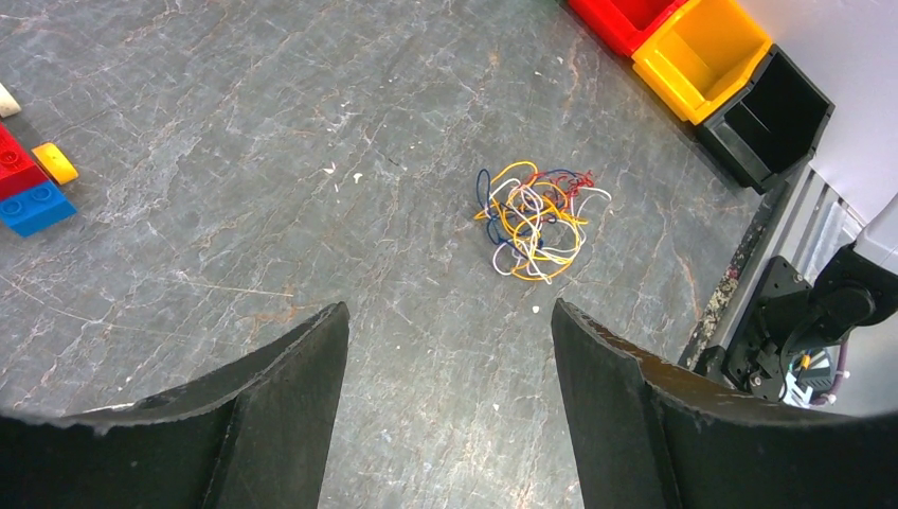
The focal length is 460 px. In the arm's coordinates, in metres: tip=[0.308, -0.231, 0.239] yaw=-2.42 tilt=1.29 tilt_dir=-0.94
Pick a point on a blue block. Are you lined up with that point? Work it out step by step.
Blue block: pixel (38, 207)
Spot straight below the gripper: (359, 391)
Gap right in the image ≈ -0.211 m
Gap up in the image ≈ 0.095 m
Image right, in the arm's axes = (cos(yaw), sin(yaw)) = (cos(-2.42), sin(-2.42)) = (-0.751, -0.661)
Image up, in the arm's axes = (-sin(yaw), cos(yaw)) = (0.661, -0.751)
Move = gap right * image right + gap up * image up = -0.211 * (-0.751, -0.661) + 0.095 * (0.661, -0.751) = (0.221, 0.068) m
Target = tip + move = (0.308, -0.231) + (0.221, 0.068) = (0.529, -0.163) m
Distance to move = sqrt(0.221^2 + 0.068^2) = 0.231 m
Lined up (within 0.02 m)? 0.231 >= 0.02, so no
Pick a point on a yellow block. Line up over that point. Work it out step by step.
Yellow block: pixel (51, 158)
Spot straight below the gripper: (359, 391)
Gap right in the image ≈ -0.224 m
Gap up in the image ≈ 0.138 m
Image right, in the arm's axes = (cos(yaw), sin(yaw)) = (cos(-2.42), sin(-2.42)) = (-0.751, -0.661)
Image up, in the arm's axes = (-sin(yaw), cos(yaw)) = (0.661, -0.751)
Move = gap right * image right + gap up * image up = -0.224 * (-0.751, -0.661) + 0.138 * (0.661, -0.751) = (0.259, 0.044) m
Target = tip + move = (0.308, -0.231) + (0.259, 0.044) = (0.567, -0.187) m
Distance to move = sqrt(0.259^2 + 0.044^2) = 0.263 m
Lined up already (within 0.02 m)? 0.263 >= 0.02, so no
